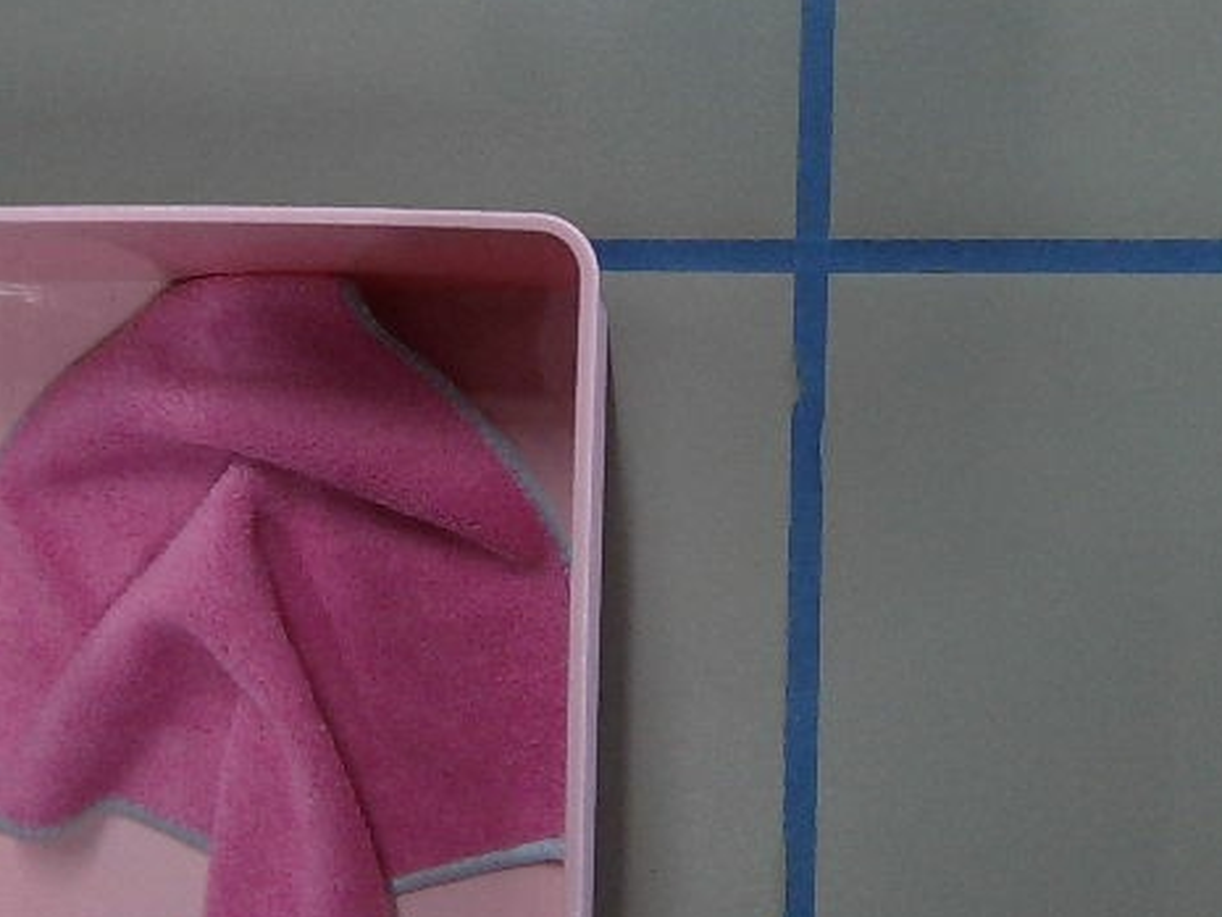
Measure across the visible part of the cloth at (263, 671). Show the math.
Actual size ≈ 17.9 cm
Edge pixels: (146, 822), (471, 405)
Apparent size = √((471 − 146)² + (822 − 405)²) = 529 px
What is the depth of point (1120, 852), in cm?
36.4
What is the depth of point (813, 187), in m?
0.379
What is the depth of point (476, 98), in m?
0.395
